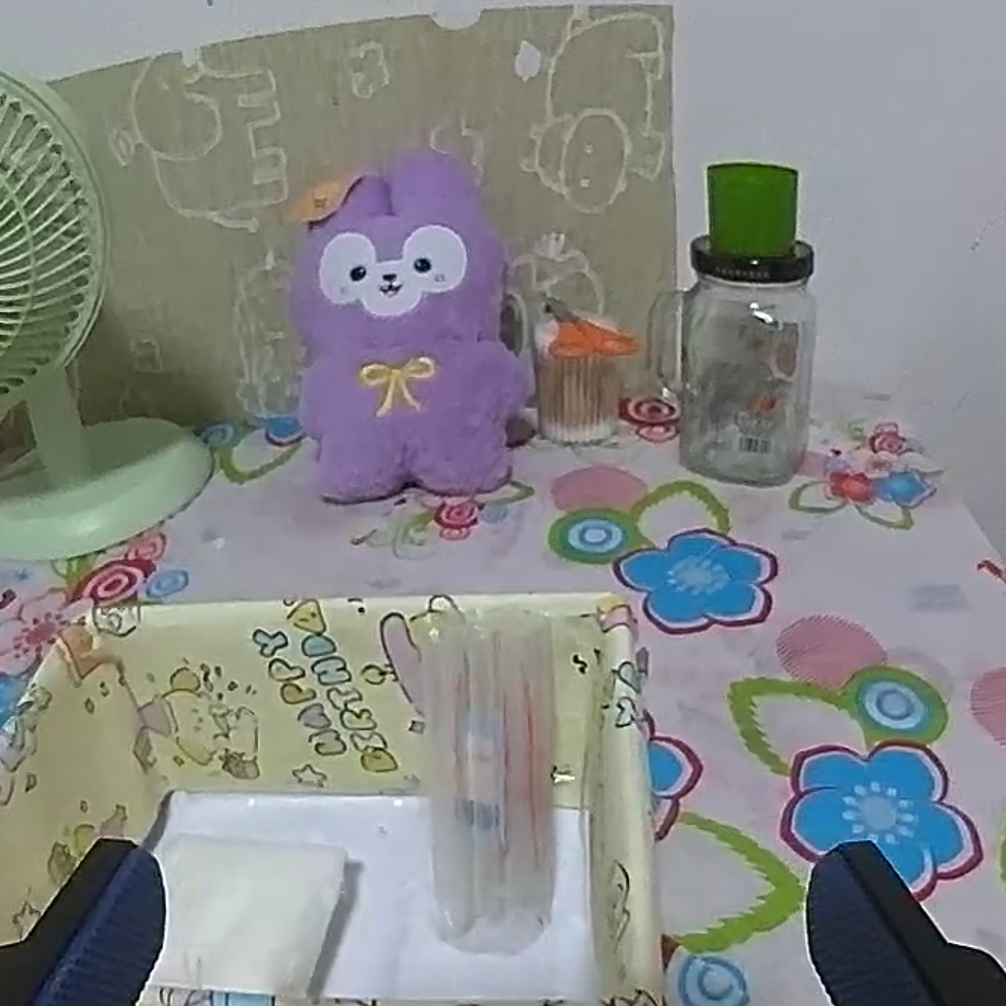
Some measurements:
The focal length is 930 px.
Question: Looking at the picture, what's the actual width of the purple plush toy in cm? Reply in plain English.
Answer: The real width of the purple plush toy is roughly 12.3 cm.

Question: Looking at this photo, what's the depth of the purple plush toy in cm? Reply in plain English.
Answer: Measured from the camera, the purple plush toy is 52.8 cm away.

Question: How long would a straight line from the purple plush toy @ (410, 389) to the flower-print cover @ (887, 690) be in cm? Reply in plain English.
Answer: The vector from the purple plush toy @ (410, 389) to the flower-print cover @ (887, 690) has a length of 30.9 cm.

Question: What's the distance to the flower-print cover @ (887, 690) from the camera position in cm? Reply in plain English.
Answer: The distance from the camera to the flower-print cover @ (887, 690) comes out to 38.7 cm.

